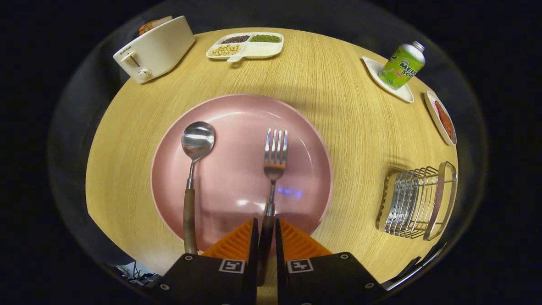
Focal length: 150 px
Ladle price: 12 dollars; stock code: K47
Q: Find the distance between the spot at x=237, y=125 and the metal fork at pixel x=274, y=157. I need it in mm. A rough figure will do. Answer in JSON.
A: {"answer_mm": 63}
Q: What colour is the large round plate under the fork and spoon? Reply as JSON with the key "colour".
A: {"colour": "pink"}
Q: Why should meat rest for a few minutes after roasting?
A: Resting helps the meat keep its juices when it is cut.
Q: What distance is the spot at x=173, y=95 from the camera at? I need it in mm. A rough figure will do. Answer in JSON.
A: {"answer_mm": 210}
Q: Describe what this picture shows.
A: A gripper reaches toward a fork lying beside a spoon on a large round plate, with a divided tray, a wire basket and other items around it.
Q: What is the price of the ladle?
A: 12 dollars
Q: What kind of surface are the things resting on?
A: A light wood-look tabletop
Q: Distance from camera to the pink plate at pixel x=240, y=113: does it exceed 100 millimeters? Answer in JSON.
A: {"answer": true}
